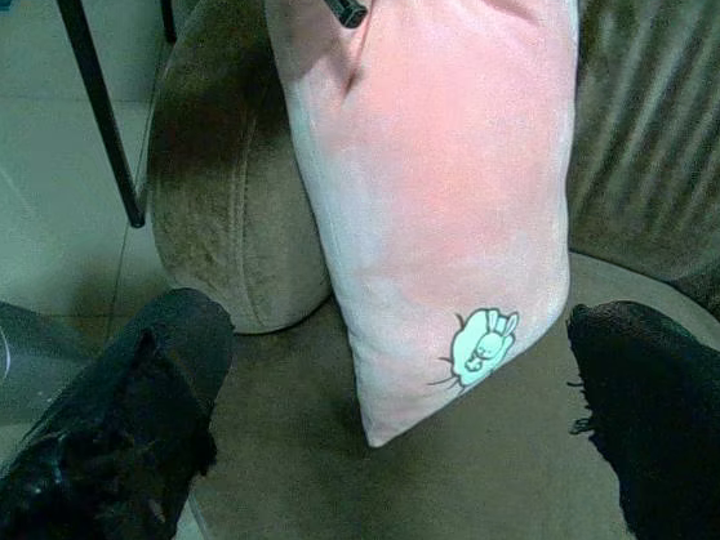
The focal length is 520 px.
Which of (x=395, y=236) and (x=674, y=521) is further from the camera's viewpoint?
(x=395, y=236)

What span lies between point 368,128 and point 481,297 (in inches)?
6.56

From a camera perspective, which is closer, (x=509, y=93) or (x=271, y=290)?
(x=509, y=93)

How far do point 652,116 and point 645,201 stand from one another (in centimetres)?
9.7

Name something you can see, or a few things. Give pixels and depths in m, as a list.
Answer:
- small white emblem (483, 347): 0.437 m

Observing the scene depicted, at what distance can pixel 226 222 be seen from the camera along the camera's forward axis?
1.372 ft

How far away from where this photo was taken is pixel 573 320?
4.07 inches

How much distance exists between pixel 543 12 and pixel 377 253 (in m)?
0.190

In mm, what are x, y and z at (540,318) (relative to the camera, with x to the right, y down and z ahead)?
(161, 44, 472)

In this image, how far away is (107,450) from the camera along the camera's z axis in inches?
2.49

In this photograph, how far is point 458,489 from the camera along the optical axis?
0.451m

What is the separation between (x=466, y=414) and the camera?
1.608ft

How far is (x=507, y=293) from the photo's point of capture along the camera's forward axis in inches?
16.75

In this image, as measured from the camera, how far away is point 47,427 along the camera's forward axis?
6.3cm

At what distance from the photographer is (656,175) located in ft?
1.845

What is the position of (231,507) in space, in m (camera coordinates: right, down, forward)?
(-0.114, 0.210, 0.465)

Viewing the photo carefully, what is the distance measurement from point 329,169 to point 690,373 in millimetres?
291

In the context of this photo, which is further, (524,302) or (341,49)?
(524,302)
